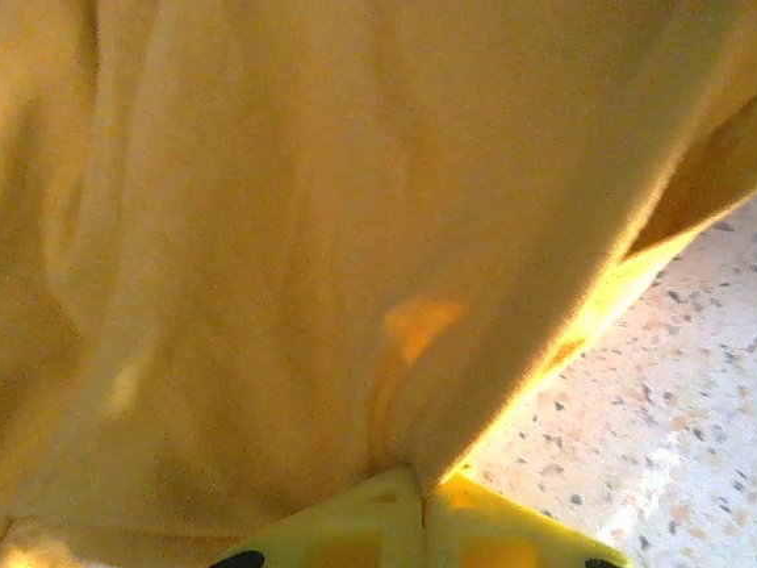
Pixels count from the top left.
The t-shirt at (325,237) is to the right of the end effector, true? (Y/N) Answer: N
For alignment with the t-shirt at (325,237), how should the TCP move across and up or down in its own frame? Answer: 23 millimeters to the left / 35 millimeters up
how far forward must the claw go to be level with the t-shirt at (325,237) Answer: 45 millimeters
